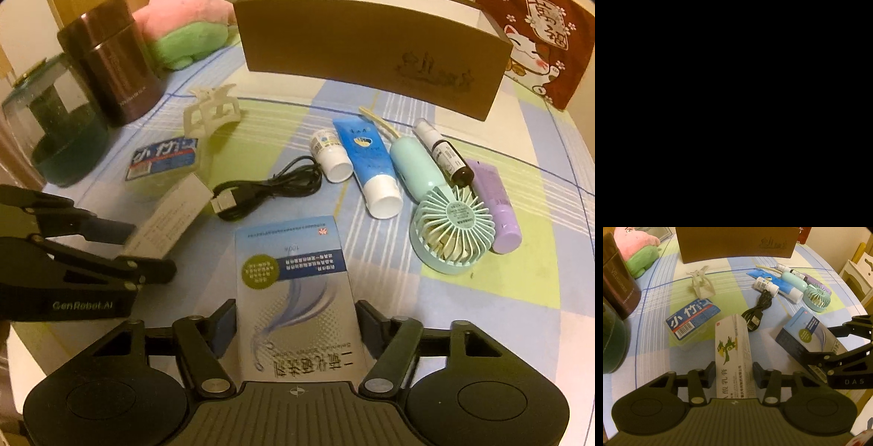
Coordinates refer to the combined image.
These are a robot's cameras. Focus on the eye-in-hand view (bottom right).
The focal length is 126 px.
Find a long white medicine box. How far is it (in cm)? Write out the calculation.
Location: (734, 355)
Edges: (715, 357), (751, 355)
Size in pixels = sqrt((751 - 715)^2 + (357 - 355)^2) = 36 px
Real size ≈ 4.2 cm
Depth = focal length * real size / size in pixels = 126 * 4.2 / 36 = 14.7 cm
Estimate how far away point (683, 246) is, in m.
0.240
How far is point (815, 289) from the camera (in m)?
0.222
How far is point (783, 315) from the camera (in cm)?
22.3
